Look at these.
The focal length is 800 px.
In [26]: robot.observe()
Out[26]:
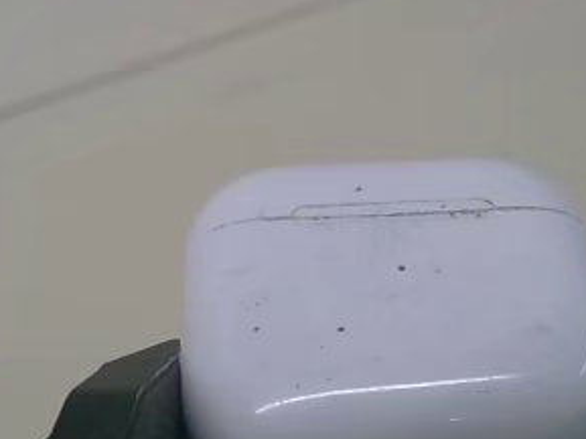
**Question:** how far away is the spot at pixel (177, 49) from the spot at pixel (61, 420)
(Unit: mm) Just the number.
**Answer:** 135

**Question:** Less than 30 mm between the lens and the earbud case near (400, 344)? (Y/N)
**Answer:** N.

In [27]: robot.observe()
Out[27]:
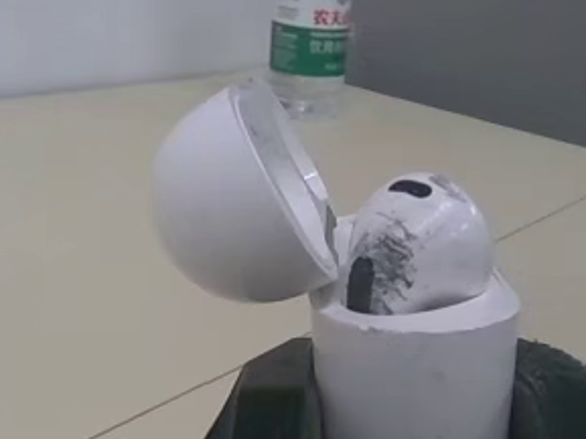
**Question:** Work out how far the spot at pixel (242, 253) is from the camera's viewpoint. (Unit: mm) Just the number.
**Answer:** 73

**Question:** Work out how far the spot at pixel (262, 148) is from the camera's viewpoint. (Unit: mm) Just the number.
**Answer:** 73

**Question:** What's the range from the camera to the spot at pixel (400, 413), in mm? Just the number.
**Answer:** 70

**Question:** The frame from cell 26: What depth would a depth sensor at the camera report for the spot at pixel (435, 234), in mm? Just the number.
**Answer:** 92

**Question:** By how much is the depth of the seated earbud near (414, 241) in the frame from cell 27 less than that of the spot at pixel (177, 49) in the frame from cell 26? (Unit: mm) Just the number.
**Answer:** 124

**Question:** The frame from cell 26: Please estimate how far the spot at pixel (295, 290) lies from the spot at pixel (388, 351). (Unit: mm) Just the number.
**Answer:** 13

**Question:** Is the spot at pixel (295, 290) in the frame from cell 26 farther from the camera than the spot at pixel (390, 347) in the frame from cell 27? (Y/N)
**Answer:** Y.

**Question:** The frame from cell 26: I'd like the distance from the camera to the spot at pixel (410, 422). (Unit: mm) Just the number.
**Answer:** 78

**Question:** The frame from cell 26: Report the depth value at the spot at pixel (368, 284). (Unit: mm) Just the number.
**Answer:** 88

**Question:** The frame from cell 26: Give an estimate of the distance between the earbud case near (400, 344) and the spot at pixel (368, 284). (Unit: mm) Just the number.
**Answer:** 9

